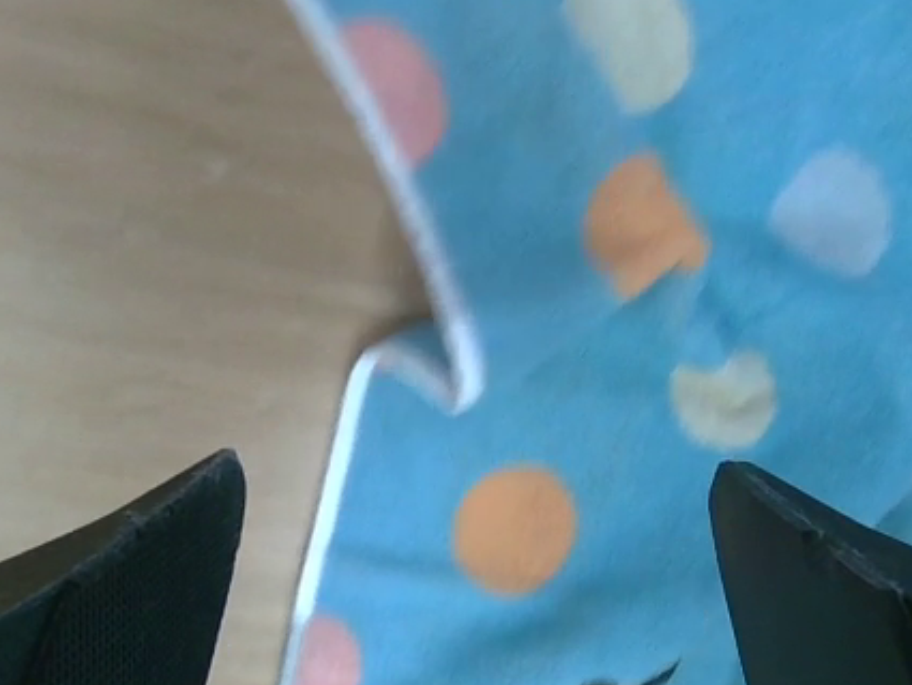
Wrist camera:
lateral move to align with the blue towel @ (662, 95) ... right by 5.6 centimetres
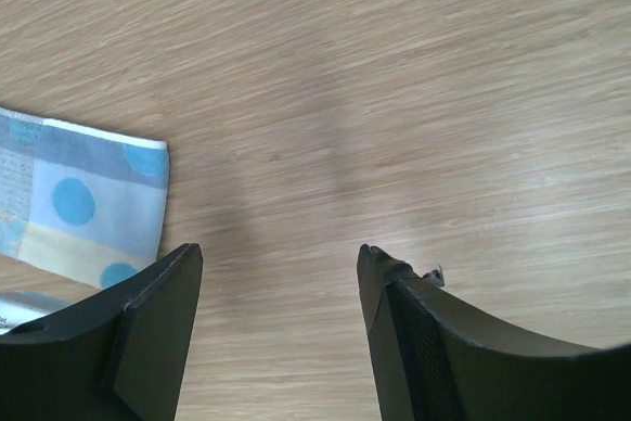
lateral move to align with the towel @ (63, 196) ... left by 19.6 centimetres
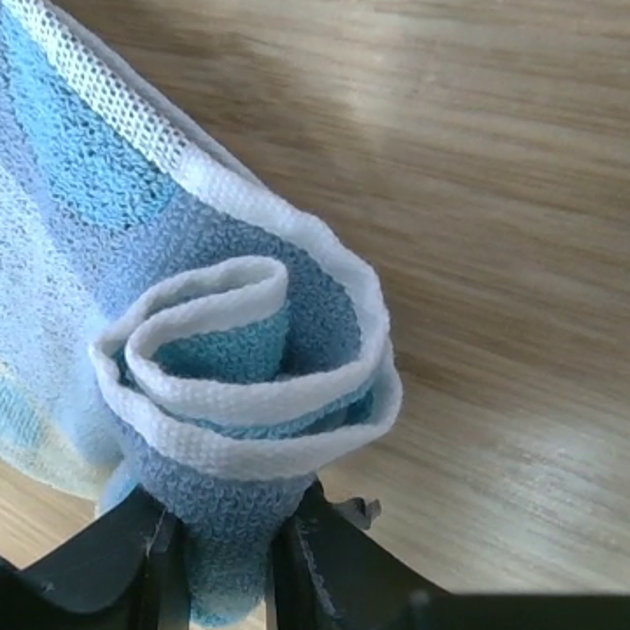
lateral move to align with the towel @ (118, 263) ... left by 2.0 centimetres
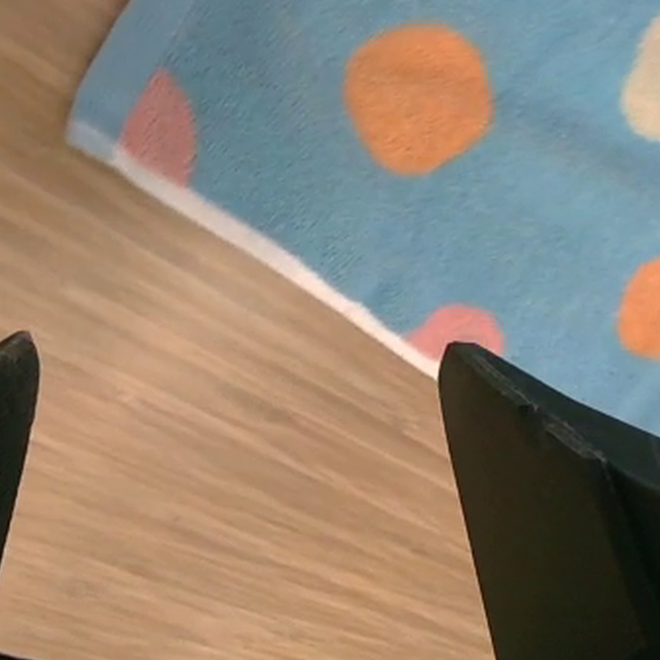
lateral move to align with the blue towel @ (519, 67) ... right by 8.1 centimetres
